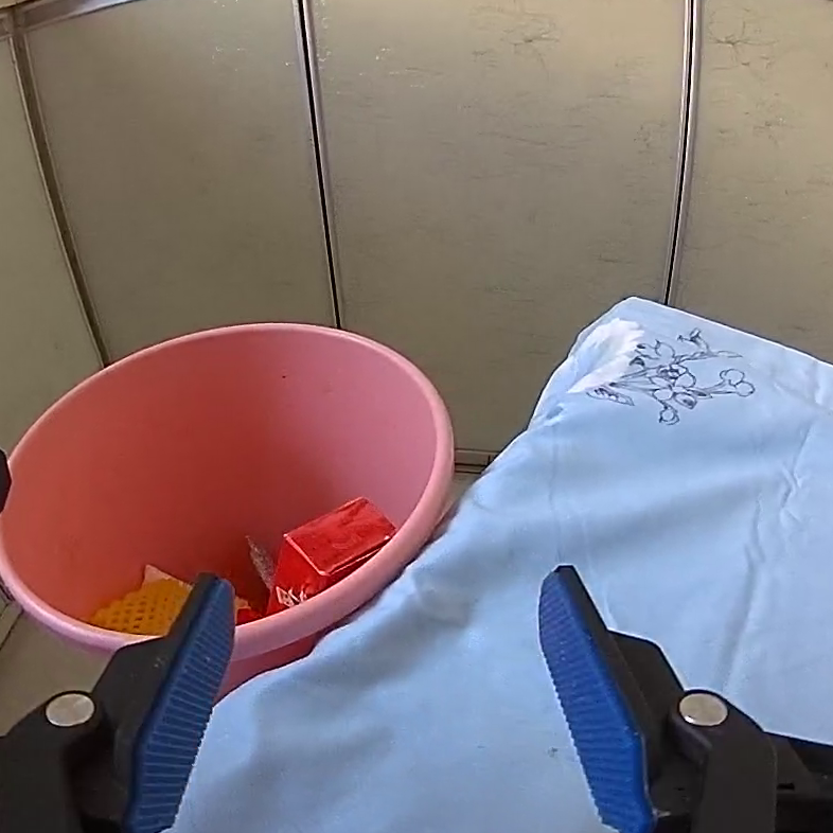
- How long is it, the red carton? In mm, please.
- 55 mm
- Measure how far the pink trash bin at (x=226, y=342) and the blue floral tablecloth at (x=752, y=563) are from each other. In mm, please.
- 302 mm
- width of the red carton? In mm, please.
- 26 mm
